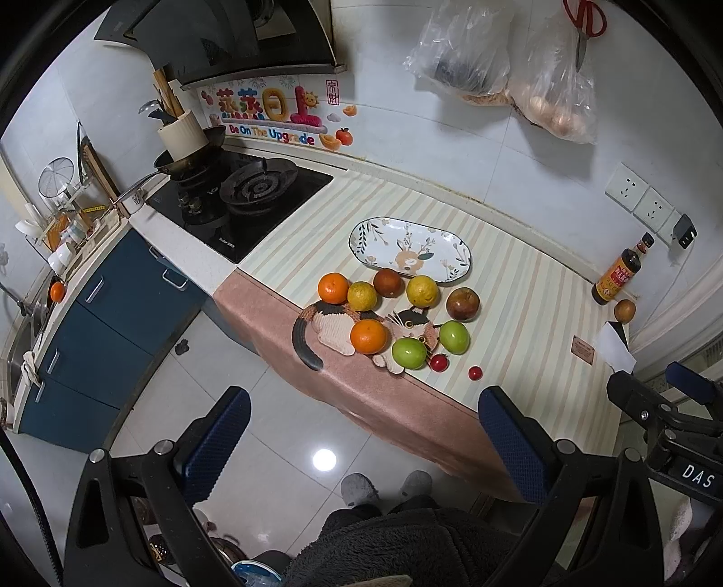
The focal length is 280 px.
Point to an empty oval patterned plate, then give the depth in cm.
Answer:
(409, 249), 62.2 cm

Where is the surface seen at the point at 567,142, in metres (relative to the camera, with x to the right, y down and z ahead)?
(0.428, -0.344, 0.384)

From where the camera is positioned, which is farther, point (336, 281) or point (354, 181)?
point (354, 181)

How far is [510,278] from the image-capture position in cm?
58.5

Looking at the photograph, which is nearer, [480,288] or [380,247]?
[480,288]

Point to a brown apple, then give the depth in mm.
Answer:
(462, 304), 496 mm

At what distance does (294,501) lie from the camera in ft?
3.184

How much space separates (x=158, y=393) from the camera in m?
1.197

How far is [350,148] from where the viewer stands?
2.454 feet

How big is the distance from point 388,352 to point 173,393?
1.350 metres

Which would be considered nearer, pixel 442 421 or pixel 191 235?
pixel 442 421

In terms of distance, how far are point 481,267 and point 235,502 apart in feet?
4.484

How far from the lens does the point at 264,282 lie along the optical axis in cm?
59.2

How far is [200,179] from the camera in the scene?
2.645 feet

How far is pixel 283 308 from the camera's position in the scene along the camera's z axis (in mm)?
558

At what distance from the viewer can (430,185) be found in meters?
0.696

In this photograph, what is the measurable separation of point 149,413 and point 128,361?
1.108 ft

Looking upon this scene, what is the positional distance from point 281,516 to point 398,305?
1.095m

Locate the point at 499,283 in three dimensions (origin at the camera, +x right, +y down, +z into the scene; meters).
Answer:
(0.311, -0.054, 0.579)

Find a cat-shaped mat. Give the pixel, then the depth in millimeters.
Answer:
(329,323), 538 millimeters

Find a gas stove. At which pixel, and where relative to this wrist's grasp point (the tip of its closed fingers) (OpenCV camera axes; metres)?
[244,198], offset (-0.350, -0.352, 0.587)
